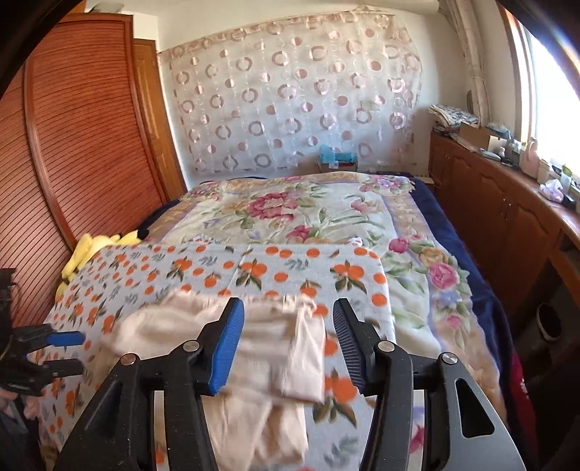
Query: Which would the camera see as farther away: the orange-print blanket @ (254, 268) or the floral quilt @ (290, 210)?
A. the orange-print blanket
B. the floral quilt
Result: B.
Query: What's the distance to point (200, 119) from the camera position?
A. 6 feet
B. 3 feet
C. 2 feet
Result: A.
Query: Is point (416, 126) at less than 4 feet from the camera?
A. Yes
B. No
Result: B.
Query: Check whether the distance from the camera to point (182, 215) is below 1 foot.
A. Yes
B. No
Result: B.
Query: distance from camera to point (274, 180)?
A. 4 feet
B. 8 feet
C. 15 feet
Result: A.
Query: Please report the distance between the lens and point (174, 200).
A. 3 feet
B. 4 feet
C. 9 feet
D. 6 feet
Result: B.
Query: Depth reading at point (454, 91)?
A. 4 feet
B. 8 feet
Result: A.
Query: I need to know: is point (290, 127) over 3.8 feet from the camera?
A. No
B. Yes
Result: B.
